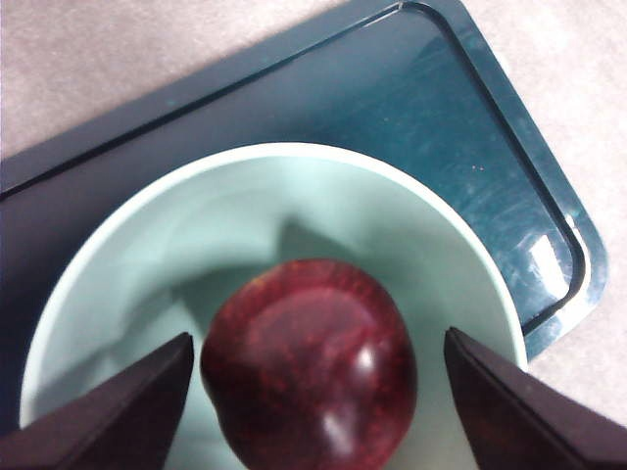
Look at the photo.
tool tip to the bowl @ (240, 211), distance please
The gap is 4.9 centimeters.
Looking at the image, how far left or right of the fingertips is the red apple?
Probably 0.4 centimeters left.
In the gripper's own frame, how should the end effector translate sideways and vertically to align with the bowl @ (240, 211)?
The gripper should go 2.6 centimeters left and 2.9 centimeters up.
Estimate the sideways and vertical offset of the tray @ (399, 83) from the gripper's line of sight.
Correction is 3.2 centimeters right and 6.5 centimeters up.
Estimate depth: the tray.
The depth is 19.0 centimeters.
